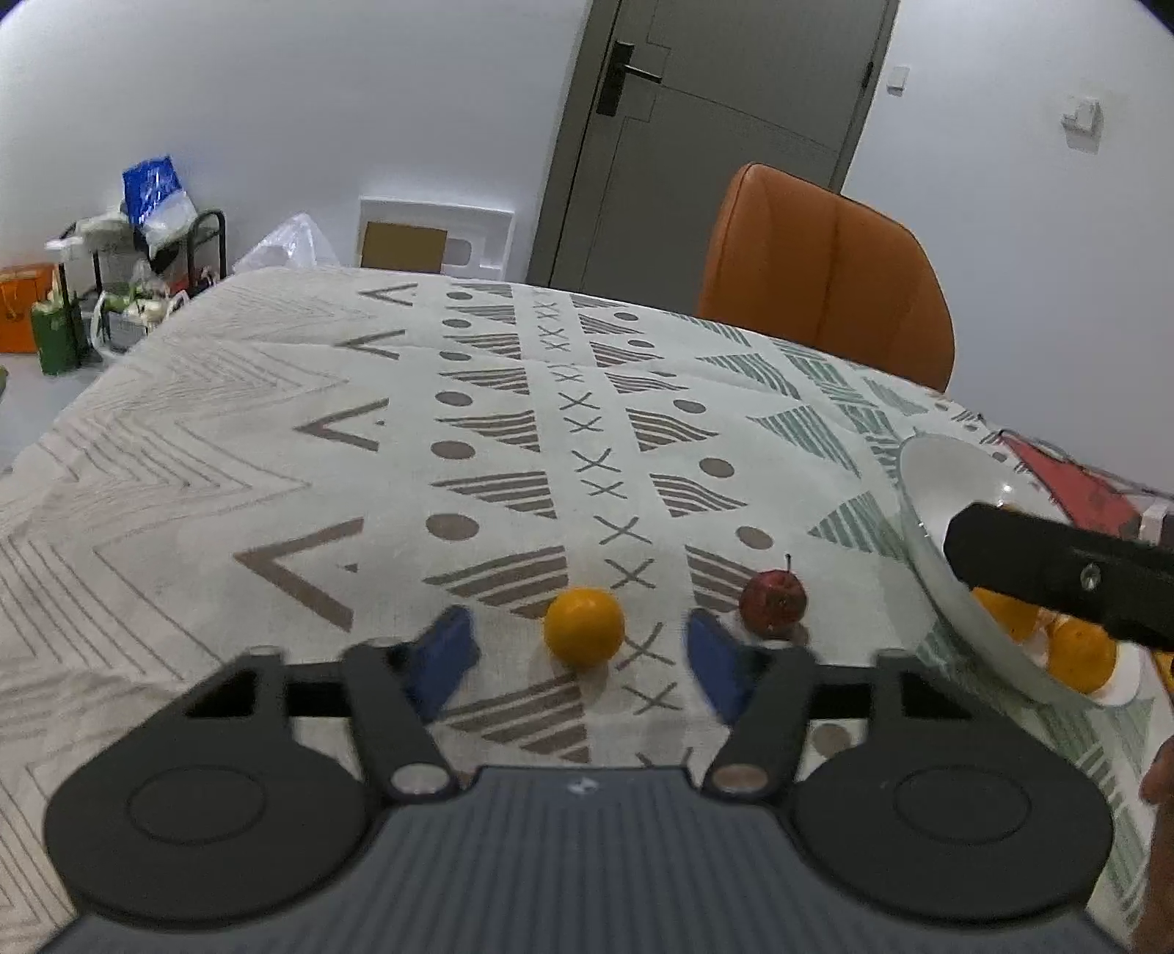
### Camera distance of the small red apple (millimeters)?
184 mm

### Camera distance of the white bowl (millimeters)?
283 mm

### Camera distance of the orange (millimeters)?
156 mm

